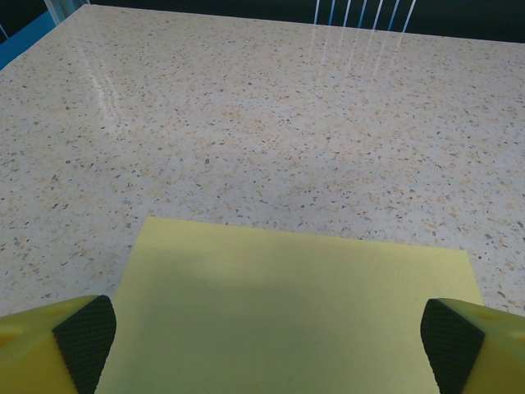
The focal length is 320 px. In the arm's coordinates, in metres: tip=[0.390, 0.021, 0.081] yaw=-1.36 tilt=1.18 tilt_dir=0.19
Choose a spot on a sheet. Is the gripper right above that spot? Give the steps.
Sheet: pixel (296, 312)
Spot straight below the gripper: (259, 370)
Offset right in the image: about 0.019 m
Offset up in the image: about 0.028 m
Image right, in the arm's axes = (cos(yaw), sin(yaw)) = (cos(-1.36), sin(-1.36)) = (0.209, -0.978)
Image up, in the arm's axes = (-sin(yaw), cos(yaw)) = (0.978, 0.209)
Move = offset right * image right + offset up * image up = 0.019 * (0.209, -0.978) + 0.028 * (0.978, 0.209) = (0.031, -0.013) m
New position = tip + move = (0.390, 0.021) + (0.031, -0.013) = (0.421, 0.008) m
Length of the move = sqrt(0.031^2 + (-0.013)^2) = 0.034 m
Lined up (within 0.02 m)? 0.034 >= 0.02, so no
